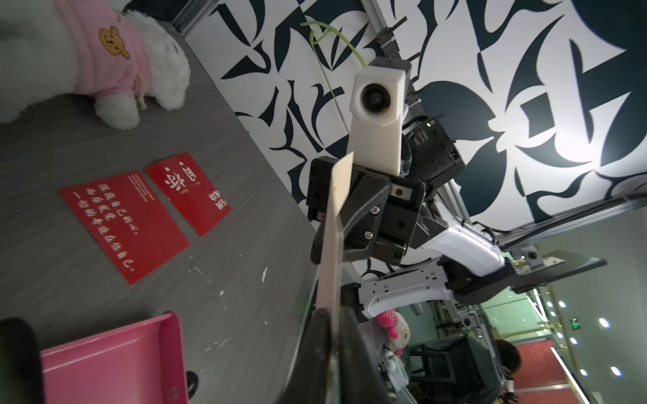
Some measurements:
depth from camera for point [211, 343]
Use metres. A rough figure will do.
0.36 metres
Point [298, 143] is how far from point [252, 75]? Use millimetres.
228 millimetres
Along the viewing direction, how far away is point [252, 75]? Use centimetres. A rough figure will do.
68 centimetres
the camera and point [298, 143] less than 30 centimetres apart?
nope
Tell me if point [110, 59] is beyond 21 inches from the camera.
nope
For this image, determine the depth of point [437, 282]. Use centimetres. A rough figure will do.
46 centimetres
